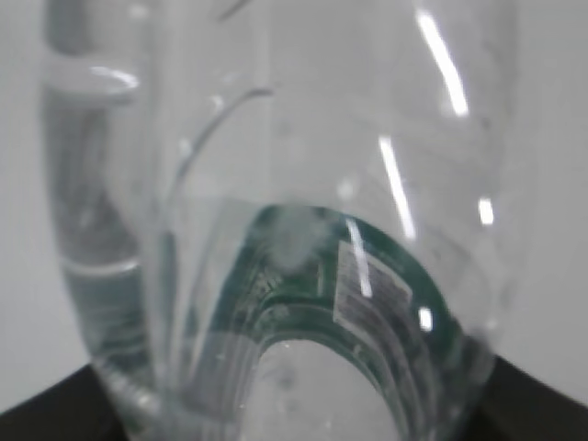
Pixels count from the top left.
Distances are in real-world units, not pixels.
Between the spot at pixel (x=478, y=402) and the spot at pixel (x=4, y=349), the distance is 28.0 cm.
The estimated depth of the spot at pixel (x=46, y=144) from the camera is 28.6 cm.
In this image, the depth of the spot at pixel (x=478, y=402) is roughly 6.9 cm.
The distance from the camera to the spot at pixel (x=551, y=109) comes out to 30.3 cm.
